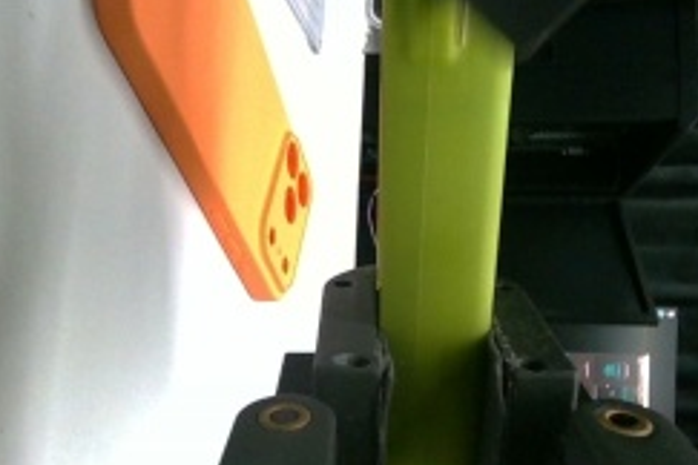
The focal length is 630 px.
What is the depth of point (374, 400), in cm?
7.4
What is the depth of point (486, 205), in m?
0.08
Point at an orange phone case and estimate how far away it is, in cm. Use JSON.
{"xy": [170, 7], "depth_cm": 18.0}
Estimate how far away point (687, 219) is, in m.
1.98
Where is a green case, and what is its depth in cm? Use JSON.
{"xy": [446, 55], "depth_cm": 7.1}
